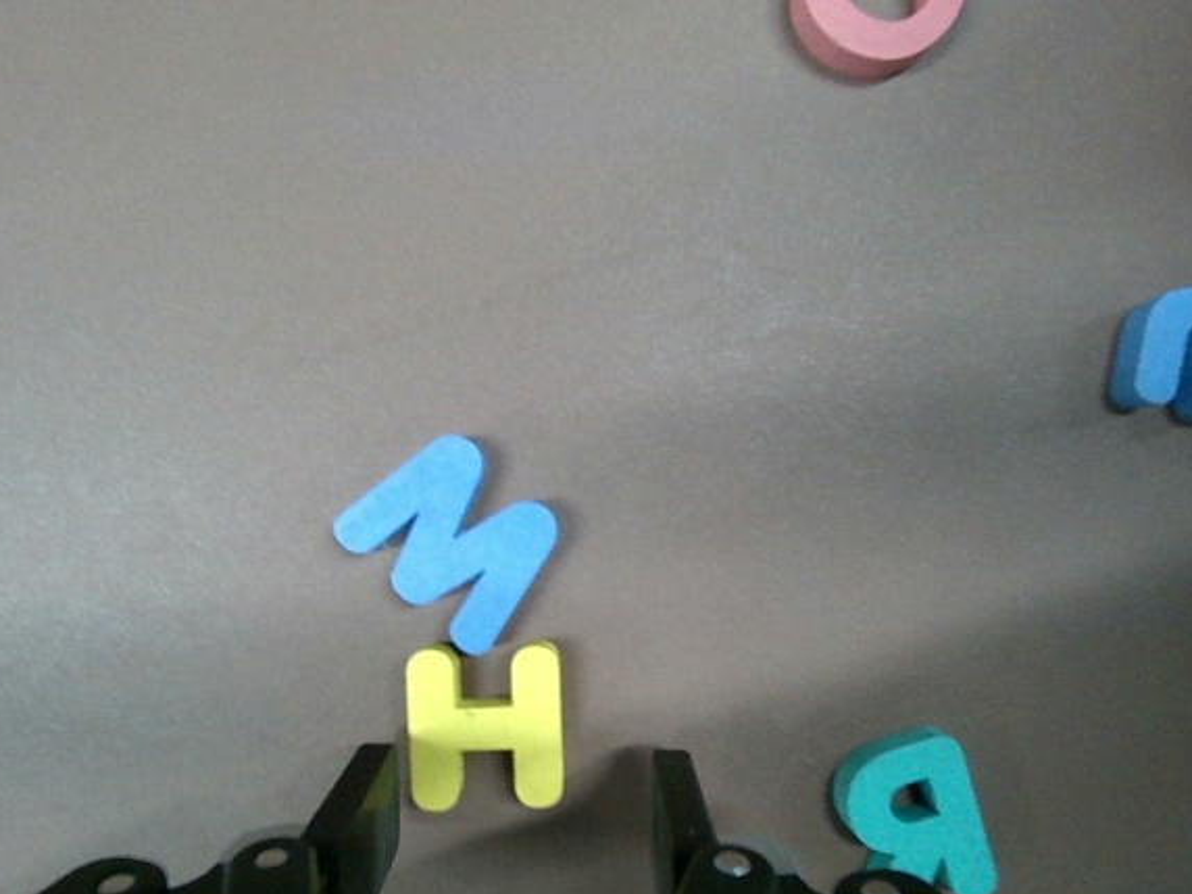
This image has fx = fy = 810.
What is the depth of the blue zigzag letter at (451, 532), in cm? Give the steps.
Physical span ~ 3.5 cm
Edges: (388, 477), (524, 597)
Span in the image = sqrt((524 - 388)**2 + (597 - 477)**2) = 181 px
Depth = focal length * physical span / span in the image = 810 * 3.5 / 181 = 15.7 cm
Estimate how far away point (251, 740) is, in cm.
16.2
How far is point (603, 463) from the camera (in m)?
0.163
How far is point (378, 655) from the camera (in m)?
0.162
